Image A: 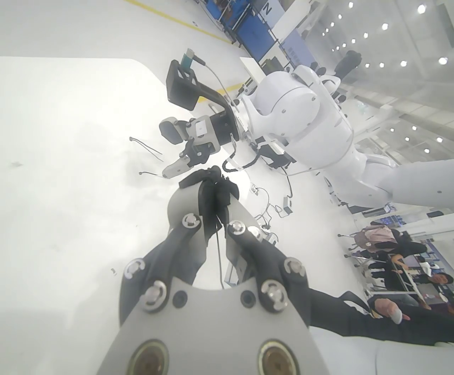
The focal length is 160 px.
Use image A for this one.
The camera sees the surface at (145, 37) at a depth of 1.90 metres.
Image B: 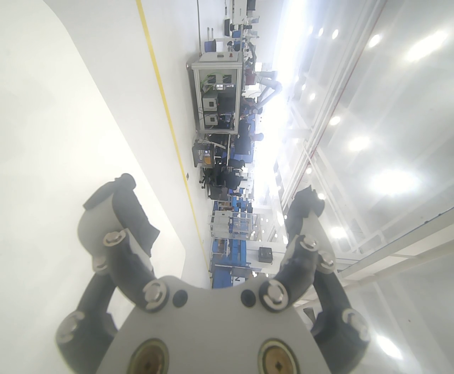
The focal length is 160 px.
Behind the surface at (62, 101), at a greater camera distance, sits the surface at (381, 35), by 3.59 metres.
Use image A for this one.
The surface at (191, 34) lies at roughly 3.02 metres from the camera.
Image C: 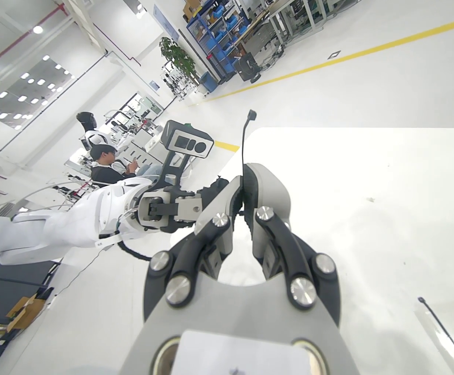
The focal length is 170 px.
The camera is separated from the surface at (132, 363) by 0.05 metres.
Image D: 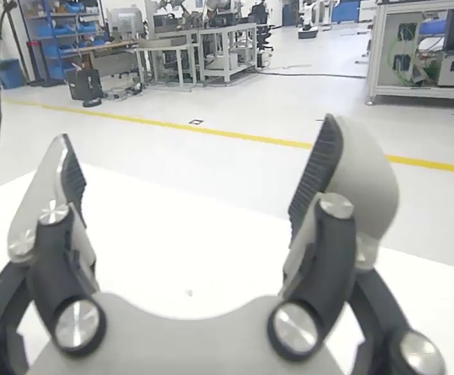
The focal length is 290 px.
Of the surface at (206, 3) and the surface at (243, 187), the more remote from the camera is the surface at (206, 3).
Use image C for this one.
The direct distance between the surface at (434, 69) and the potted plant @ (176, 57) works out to 5.01 metres.
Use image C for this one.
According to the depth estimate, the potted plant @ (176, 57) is 4.18 metres from the camera.
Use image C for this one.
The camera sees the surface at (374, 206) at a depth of 0.27 metres.
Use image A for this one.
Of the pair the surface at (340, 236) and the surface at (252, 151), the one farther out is the surface at (340, 236).
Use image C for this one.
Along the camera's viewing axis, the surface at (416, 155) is 0.26 metres out.
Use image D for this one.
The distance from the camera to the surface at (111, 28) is 3.70 metres.
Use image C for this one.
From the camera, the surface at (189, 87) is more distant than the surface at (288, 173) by 4.72 metres.
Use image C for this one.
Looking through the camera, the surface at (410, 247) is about 0.22 metres away.
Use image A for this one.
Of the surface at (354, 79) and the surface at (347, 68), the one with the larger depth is the surface at (354, 79).
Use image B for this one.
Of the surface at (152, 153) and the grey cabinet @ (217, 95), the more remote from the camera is the grey cabinet @ (217, 95).
